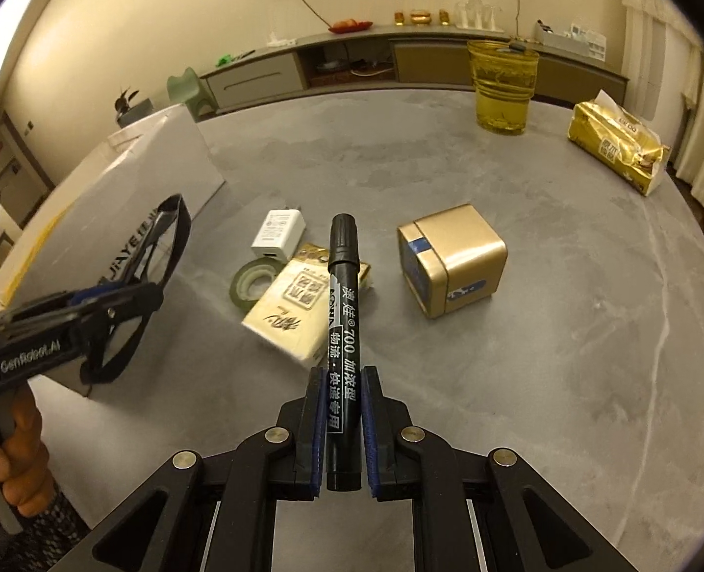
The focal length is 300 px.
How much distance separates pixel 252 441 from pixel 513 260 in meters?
0.209

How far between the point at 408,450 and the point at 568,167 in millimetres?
346

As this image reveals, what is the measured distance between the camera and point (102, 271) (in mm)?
211

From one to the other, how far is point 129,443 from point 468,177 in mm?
386

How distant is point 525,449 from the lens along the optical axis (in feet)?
0.431

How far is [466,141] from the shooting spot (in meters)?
0.306

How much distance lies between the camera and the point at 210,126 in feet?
1.724

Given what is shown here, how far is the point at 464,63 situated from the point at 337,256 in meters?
1.415

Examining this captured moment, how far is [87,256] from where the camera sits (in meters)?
0.191

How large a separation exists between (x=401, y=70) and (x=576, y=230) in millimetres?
1353

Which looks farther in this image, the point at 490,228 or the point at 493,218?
the point at 493,218

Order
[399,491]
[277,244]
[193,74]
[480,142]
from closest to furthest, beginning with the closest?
[399,491], [277,244], [480,142], [193,74]

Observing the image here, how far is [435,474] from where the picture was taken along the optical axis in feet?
0.201

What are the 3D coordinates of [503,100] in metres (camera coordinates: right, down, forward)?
(0.178, -0.217, 0.272)

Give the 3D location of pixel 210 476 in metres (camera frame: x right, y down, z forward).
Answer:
(-0.037, 0.050, 0.062)

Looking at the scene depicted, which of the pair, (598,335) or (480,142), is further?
(480,142)

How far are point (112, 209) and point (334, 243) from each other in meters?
0.224

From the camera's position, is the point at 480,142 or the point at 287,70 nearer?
the point at 480,142

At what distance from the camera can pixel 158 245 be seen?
6.80 inches

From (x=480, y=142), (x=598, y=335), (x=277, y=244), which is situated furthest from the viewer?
(x=480, y=142)

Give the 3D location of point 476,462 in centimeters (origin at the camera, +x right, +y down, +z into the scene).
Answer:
(3.5, 4.8, 6.8)

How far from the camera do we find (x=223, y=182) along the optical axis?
34.9cm

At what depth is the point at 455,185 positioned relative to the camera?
0.262 metres
